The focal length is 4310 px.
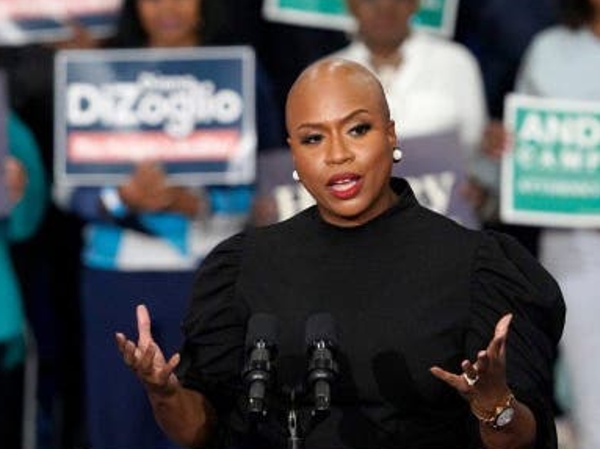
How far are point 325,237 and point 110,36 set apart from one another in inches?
238

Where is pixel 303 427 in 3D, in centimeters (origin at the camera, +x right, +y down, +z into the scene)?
(1, 38, 797)

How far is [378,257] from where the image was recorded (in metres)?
8.28

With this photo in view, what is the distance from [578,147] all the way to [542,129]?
0.13 metres

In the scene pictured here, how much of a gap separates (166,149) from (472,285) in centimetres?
527

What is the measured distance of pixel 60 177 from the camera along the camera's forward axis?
13.6 metres

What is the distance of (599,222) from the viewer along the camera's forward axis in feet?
43.3

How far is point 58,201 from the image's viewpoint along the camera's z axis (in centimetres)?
1399

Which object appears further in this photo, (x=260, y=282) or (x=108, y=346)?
(x=108, y=346)

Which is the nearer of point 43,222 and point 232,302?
point 232,302

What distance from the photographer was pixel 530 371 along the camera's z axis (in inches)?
320

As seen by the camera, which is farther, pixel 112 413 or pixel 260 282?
pixel 112 413

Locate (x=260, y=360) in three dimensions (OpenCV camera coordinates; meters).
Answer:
(-0.07, 0.24, 7.45)

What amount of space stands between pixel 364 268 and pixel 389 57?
17.9 ft

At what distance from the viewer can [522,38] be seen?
1458 centimetres

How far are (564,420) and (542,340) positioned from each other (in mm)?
5705

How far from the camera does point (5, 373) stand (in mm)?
13663

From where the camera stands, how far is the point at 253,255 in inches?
334

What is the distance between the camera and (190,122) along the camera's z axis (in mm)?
13411

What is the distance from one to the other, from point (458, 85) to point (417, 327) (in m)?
5.47

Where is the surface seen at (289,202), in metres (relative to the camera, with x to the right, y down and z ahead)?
(-0.03, -0.07, 13.29)
